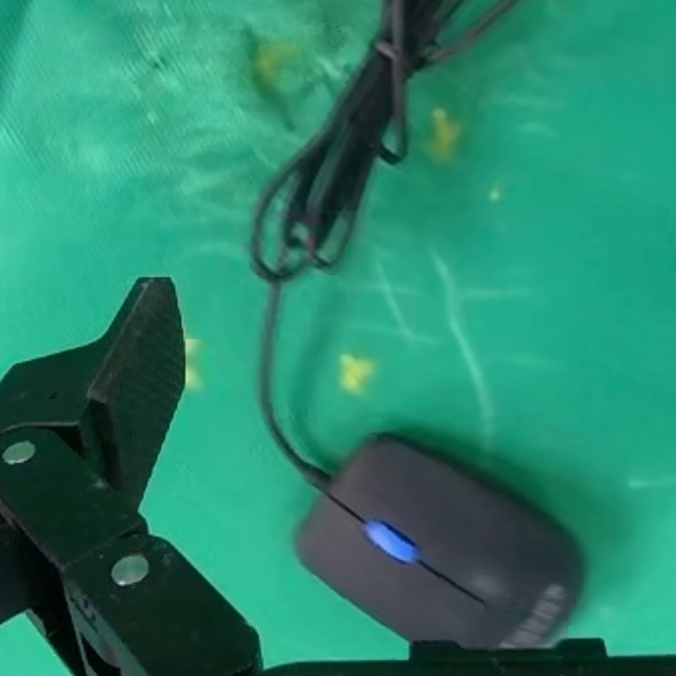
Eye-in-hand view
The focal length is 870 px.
> Judging by the image, how wide do you think the mouse at x=441, y=537 is? Roughly is fine.
Somewhere near 6 cm.
> Guess how far the mouse at x=441, y=537 is from the lens. Roughly is fine.
Close to 29 cm.
